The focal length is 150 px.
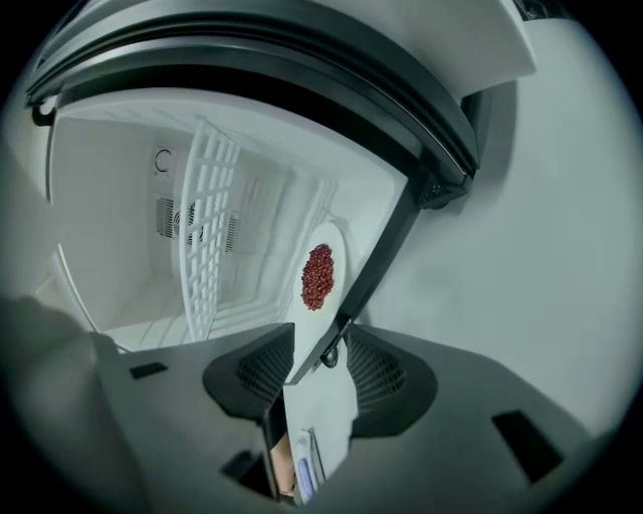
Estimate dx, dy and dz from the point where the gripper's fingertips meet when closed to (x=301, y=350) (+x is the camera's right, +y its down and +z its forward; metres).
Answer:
(-0.022, 0.101, 0.107)

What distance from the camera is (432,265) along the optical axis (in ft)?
0.41

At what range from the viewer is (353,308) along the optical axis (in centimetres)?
17.3

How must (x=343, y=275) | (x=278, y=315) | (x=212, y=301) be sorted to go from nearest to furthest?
1. (x=343, y=275)
2. (x=212, y=301)
3. (x=278, y=315)

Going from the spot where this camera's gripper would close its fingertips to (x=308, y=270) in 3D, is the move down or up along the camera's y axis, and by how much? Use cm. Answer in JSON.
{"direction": "up", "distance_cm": 2.8}

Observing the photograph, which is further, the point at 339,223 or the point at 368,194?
the point at 339,223

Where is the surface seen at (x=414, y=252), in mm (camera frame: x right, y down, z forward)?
(102, -1, 149)

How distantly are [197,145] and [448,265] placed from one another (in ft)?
0.79

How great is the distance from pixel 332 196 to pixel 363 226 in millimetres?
111

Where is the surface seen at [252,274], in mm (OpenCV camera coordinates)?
(-167, 53, 355)

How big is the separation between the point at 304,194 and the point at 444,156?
0.26 m

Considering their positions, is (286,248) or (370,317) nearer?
(370,317)

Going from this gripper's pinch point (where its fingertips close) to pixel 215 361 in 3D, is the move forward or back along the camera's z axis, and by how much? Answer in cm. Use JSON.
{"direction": "back", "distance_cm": 5.9}

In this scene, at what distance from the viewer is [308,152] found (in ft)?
0.42

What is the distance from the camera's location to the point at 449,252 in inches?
4.41

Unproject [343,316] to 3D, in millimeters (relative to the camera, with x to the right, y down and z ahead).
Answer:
(28, 78, 176)

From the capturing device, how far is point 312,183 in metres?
0.29

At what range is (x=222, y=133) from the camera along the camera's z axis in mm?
113

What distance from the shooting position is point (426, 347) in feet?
0.22

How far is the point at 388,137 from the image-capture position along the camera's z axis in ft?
0.25

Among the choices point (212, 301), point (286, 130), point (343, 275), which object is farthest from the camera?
point (212, 301)

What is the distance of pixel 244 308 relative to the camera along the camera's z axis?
35.6cm

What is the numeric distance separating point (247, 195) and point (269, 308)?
291 millimetres

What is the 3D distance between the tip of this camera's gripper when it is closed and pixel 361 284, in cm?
7.4

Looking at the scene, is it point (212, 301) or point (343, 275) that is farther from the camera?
point (212, 301)

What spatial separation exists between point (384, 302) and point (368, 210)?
0.11 metres
